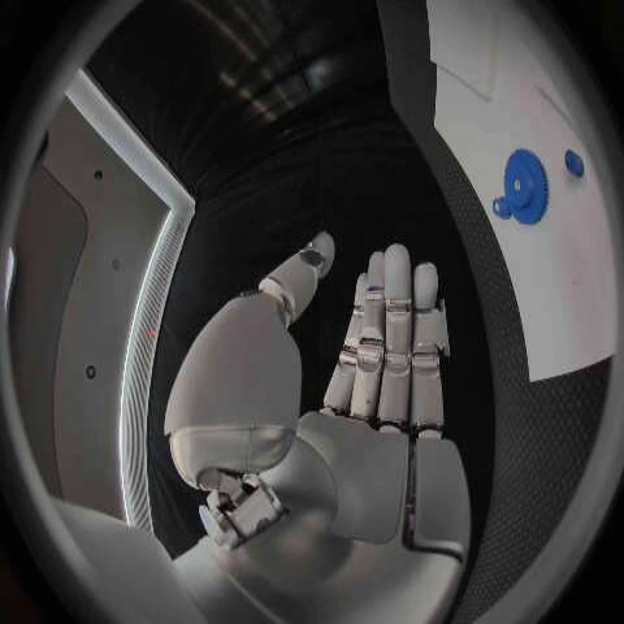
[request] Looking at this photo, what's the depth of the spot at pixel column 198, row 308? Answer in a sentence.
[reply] The spot at pixel column 198, row 308 lies at roughly 952 millimeters from the camera.
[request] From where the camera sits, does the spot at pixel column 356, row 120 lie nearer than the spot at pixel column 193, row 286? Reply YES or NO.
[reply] YES.
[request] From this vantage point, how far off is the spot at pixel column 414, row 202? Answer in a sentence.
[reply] Along the camera's viewing axis, the spot at pixel column 414, row 202 is 551 millimeters out.
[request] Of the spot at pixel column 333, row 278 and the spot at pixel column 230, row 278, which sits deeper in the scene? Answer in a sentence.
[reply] Of the two, the spot at pixel column 333, row 278 and the spot at pixel column 230, row 278, the farther is the spot at pixel column 230, row 278.
